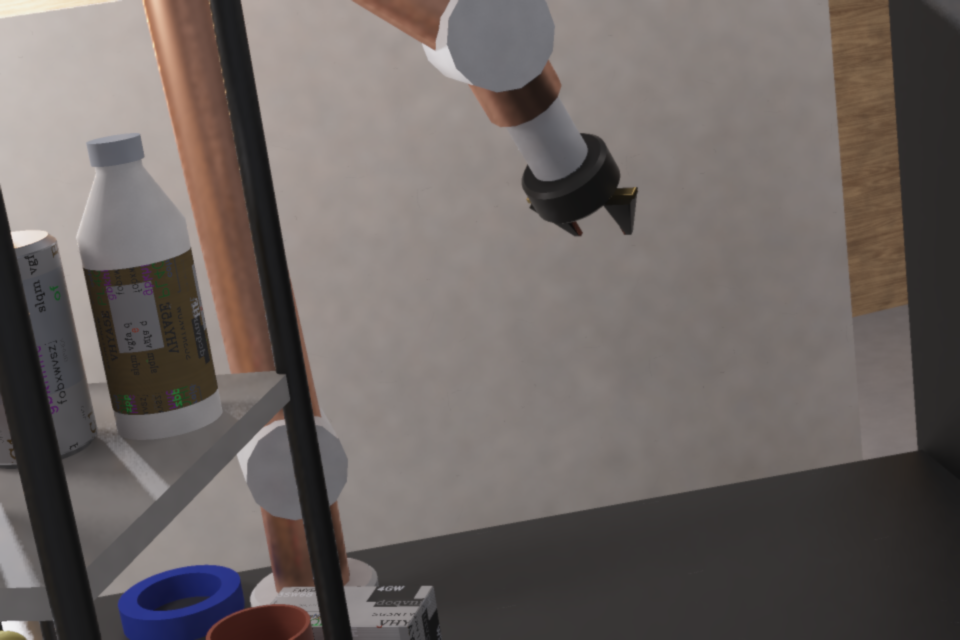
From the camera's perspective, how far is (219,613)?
134.3cm

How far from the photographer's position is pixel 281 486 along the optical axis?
1.25m

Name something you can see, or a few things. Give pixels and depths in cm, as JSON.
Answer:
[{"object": "bottle", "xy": [145, 298], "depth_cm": 84.8}]

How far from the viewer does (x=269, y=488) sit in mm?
1251

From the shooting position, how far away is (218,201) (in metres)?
1.20

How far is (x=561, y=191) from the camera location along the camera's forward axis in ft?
4.09

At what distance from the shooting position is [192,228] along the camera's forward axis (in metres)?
1.61

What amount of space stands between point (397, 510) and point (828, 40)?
69.5cm

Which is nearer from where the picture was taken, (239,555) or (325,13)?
(325,13)

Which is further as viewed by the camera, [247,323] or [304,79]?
[304,79]

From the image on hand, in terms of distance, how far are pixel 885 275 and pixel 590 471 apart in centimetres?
267.4

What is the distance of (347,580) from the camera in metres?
1.32

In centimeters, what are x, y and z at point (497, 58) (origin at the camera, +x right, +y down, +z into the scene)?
(1.3, -19.6, 114.8)

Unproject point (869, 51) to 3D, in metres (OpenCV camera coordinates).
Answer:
(1.025, -0.707, 4.038)

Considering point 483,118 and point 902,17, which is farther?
point 483,118

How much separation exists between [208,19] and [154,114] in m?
0.42

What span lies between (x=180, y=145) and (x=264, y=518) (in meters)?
0.32

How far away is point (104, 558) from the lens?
0.72 metres
